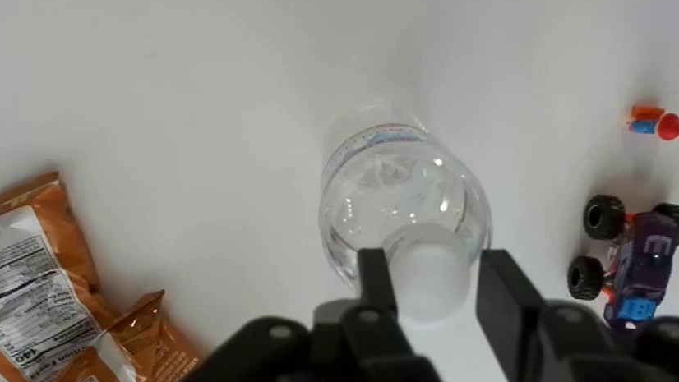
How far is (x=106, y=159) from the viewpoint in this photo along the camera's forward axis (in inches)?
13.92

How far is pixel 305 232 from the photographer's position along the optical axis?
0.371 metres

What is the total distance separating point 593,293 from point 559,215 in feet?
0.168

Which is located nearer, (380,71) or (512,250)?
(380,71)

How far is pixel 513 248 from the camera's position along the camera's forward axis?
38.0cm

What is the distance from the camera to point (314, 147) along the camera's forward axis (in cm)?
35.8

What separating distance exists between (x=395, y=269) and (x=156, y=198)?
9.10 inches

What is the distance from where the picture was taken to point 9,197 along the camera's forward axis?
346mm

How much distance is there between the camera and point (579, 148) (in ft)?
1.198

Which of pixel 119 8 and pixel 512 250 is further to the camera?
pixel 512 250

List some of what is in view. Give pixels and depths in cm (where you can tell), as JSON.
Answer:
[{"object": "clear water bottle", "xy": [383, 186]}, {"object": "small white cap", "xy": [429, 281], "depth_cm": 16.7}, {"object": "toy truck", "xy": [642, 260], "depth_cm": 34.0}]

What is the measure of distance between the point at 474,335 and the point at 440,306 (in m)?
0.244

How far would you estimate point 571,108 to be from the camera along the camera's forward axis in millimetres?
359

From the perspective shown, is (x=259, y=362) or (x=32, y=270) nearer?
(x=259, y=362)

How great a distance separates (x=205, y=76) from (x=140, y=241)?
0.108 meters

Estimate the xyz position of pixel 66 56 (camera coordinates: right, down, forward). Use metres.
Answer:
(-0.154, -0.076, 0.340)

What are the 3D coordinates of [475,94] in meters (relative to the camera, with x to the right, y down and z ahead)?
(0.078, -0.056, 0.354)

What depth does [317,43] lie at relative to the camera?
0.344 m
